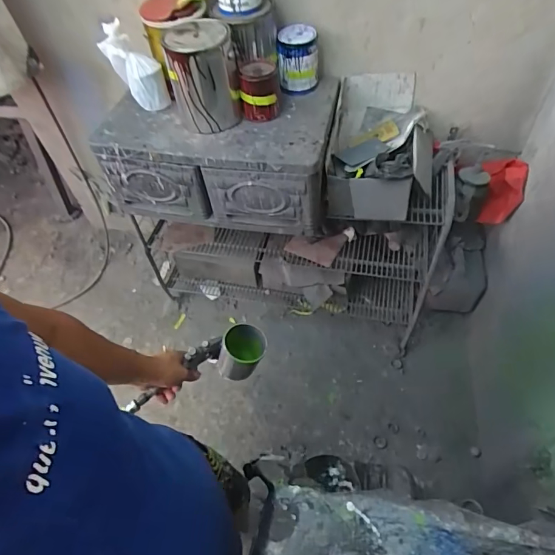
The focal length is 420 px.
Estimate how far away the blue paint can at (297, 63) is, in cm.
112.2
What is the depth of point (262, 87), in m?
1.022
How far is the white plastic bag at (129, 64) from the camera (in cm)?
108.4
